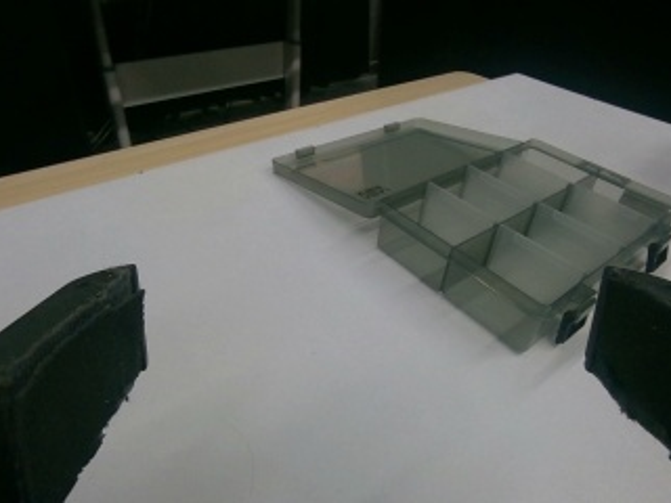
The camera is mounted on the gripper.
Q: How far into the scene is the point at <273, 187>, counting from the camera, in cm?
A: roughly 40.0 cm
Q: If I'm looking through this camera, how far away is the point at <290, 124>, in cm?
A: roughly 54.8 cm
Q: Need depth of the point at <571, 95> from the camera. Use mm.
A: roughly 642 mm
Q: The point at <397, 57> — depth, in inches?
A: roughly 63.8 in
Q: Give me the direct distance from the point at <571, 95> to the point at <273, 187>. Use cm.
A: roughly 48.3 cm
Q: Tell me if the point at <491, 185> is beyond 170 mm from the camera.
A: yes
